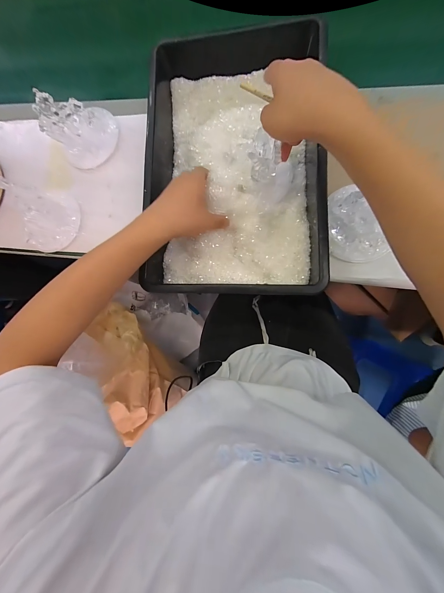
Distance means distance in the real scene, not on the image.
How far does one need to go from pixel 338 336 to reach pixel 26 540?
602 millimetres

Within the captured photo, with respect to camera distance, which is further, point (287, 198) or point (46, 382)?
point (287, 198)

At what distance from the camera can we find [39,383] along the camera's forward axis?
0.247 m

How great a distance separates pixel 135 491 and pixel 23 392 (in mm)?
149

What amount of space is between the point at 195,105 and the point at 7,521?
1.924 feet

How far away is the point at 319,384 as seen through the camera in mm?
441

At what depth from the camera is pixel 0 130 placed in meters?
0.530

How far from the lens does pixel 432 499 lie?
18.4 cm

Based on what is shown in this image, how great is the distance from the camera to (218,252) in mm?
397

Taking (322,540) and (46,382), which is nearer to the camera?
(322,540)

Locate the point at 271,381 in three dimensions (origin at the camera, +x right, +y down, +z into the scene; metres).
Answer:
(0.092, 0.160, 0.435)

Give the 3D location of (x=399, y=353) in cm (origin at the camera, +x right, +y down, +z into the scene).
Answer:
(58.1, 18.8, 76.0)

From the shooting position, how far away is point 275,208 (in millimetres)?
391

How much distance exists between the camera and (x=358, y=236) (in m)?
0.381

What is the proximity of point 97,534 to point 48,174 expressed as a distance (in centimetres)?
61.1

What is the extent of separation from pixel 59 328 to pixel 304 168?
0.439 metres

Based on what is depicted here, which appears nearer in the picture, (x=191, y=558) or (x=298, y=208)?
(x=191, y=558)

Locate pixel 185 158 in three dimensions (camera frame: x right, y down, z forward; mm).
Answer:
(-68, -258, 436)

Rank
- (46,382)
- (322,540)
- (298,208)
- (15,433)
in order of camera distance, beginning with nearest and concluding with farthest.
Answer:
(322,540)
(15,433)
(46,382)
(298,208)

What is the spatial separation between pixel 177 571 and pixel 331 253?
1.360 feet

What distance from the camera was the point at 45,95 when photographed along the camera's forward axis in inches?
14.44

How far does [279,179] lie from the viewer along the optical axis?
0.398m

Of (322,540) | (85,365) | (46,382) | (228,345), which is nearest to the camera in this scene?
(322,540)
